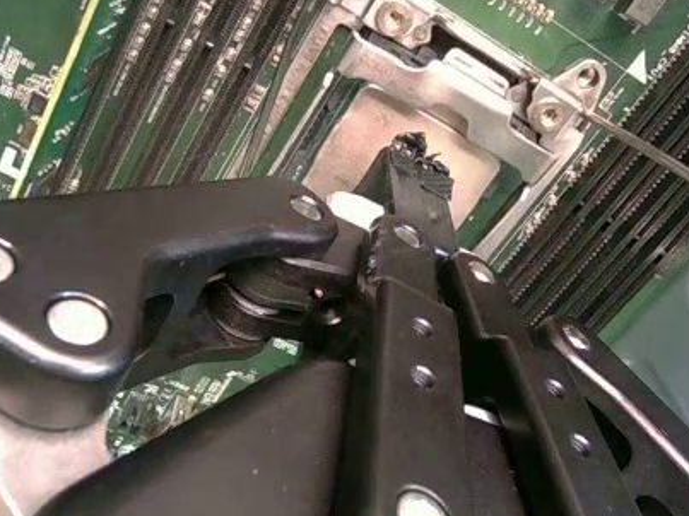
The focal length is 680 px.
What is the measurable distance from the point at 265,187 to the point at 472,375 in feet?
0.15

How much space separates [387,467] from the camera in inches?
2.64

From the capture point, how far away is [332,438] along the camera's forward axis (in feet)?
0.25

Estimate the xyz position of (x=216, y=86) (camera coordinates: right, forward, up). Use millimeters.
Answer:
(-32, 167, 43)

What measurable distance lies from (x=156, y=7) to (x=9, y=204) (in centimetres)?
9.4

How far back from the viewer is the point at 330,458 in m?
0.07

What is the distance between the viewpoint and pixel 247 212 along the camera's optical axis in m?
0.10

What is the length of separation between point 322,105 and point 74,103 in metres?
0.06

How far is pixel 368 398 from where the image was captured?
77mm

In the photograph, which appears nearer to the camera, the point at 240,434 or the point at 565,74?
the point at 240,434

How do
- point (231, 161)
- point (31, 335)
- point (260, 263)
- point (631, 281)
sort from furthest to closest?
point (631, 281), point (231, 161), point (260, 263), point (31, 335)

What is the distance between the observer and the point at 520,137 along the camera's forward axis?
0.16 meters

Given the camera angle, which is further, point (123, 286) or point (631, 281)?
point (631, 281)

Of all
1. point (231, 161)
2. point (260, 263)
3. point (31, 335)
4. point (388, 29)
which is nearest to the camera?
point (31, 335)

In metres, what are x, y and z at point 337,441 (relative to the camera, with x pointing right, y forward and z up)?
(-0.001, 0.077, -0.021)

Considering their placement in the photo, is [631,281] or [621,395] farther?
[631,281]

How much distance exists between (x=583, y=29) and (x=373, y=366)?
4.69 inches

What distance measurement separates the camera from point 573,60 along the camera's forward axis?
0.17 meters

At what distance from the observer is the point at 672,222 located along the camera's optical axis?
0.619 feet

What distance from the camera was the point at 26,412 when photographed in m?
0.07

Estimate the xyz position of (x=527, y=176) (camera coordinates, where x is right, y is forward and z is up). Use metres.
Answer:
(0.046, 0.168, 0.020)

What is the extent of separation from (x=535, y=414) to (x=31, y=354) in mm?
60

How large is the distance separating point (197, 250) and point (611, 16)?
124 millimetres
